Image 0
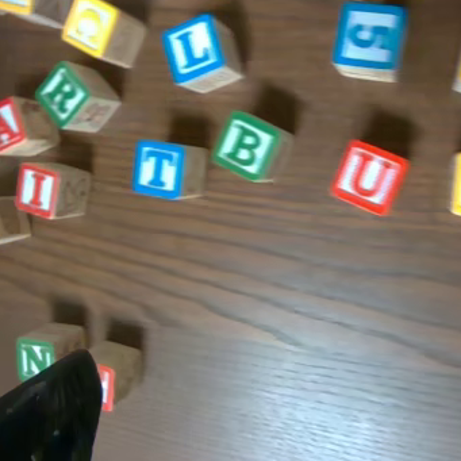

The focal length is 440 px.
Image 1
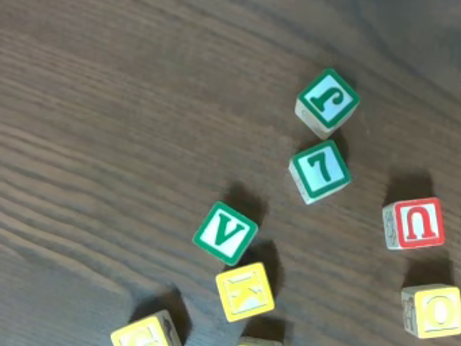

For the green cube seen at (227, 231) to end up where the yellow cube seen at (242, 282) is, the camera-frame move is 0.009 m to the right, 0.031 m down and 0.001 m back.
